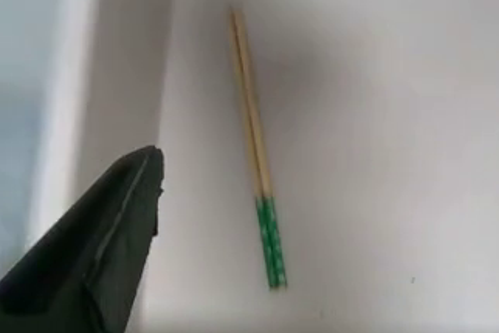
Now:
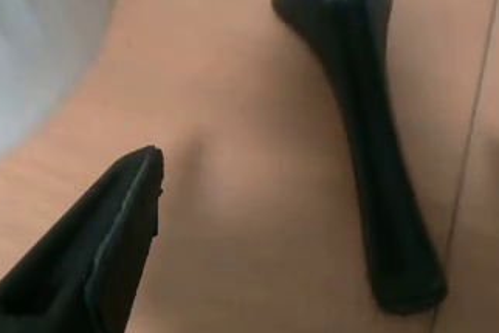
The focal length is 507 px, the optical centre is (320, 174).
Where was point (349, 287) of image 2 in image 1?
out of view
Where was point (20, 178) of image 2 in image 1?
out of view
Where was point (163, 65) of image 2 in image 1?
out of view
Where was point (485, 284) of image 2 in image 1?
out of view
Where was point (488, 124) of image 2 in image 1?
out of view
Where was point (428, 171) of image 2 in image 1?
out of view
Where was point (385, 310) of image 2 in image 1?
out of view
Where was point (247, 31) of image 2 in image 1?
out of view
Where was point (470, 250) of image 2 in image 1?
out of view
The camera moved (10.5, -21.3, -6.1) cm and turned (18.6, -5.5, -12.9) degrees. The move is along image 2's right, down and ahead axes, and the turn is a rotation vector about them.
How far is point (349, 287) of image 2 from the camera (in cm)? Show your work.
In image 1: out of view, so can't triangulate
Depth by eye ≈ 16.1 cm
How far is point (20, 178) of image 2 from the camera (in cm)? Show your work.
In image 1: out of view, so can't triangulate
Depth by eye ≈ 18.0 cm
